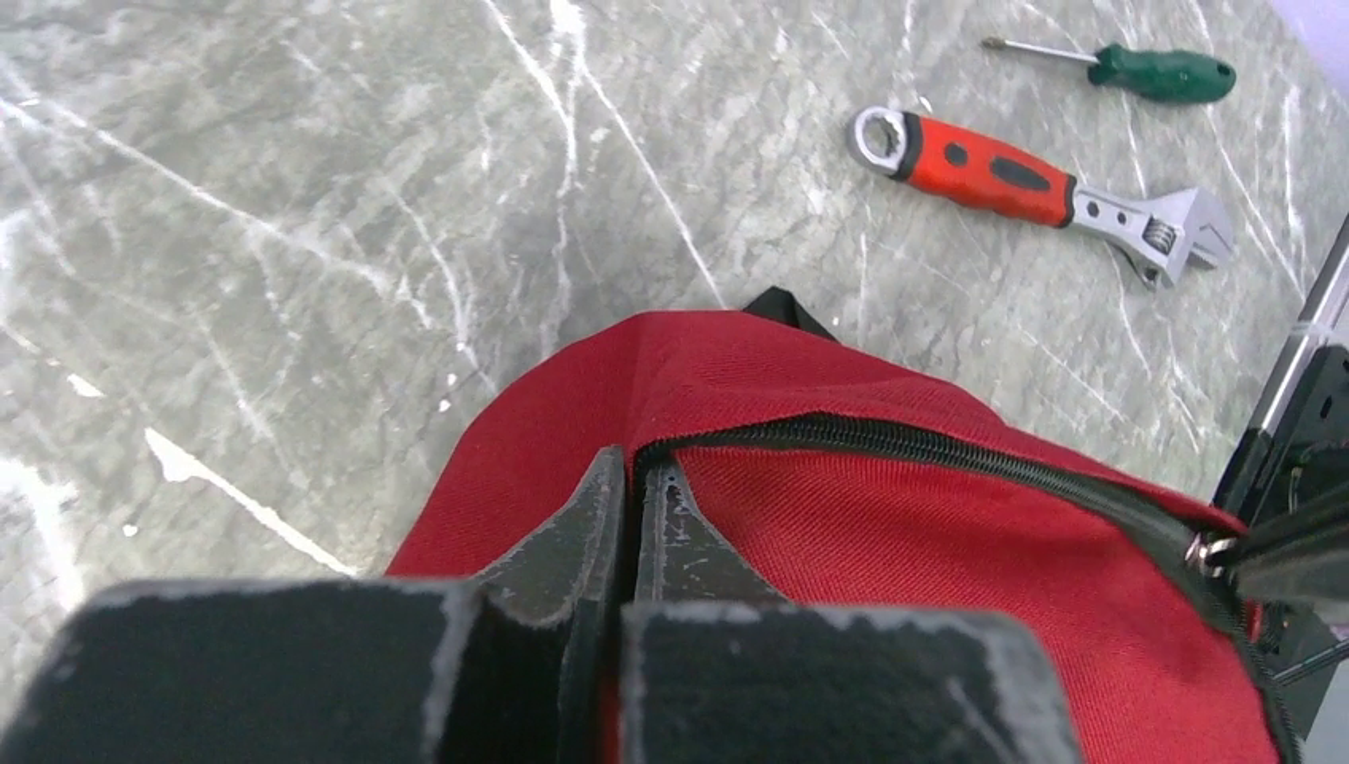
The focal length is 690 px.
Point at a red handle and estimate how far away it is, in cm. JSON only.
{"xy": [975, 171], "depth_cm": 33.8}
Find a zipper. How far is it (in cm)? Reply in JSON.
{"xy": [1173, 541], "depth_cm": 19.8}
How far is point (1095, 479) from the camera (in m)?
0.18
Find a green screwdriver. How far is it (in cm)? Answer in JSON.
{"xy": [1168, 75], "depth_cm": 38.3}
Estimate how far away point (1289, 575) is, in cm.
19.4
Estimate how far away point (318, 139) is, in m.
0.26
